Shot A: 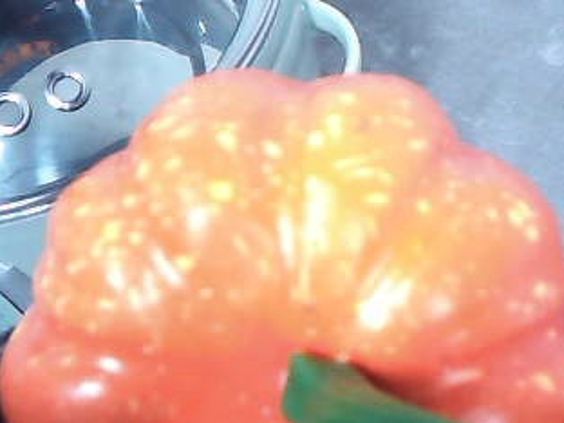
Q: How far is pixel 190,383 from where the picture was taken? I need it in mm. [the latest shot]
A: ~89 mm
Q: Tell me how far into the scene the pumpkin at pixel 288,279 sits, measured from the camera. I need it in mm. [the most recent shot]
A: ~89 mm
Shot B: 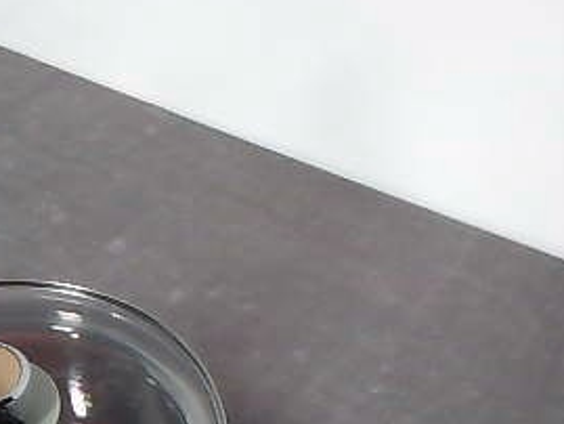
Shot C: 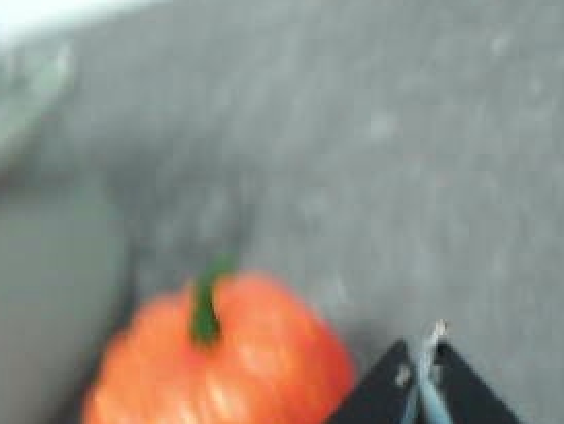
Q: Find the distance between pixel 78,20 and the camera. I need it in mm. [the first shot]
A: ~463 mm
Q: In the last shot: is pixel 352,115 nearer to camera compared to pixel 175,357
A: No
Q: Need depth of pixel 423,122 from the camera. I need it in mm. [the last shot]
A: ~468 mm
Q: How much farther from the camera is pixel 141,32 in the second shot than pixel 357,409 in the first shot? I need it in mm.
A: 860 mm
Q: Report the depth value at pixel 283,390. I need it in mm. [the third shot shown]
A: ~284 mm
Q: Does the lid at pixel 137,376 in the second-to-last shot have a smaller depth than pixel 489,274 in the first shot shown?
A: No
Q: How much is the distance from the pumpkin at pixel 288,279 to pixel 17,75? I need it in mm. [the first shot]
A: ~409 mm
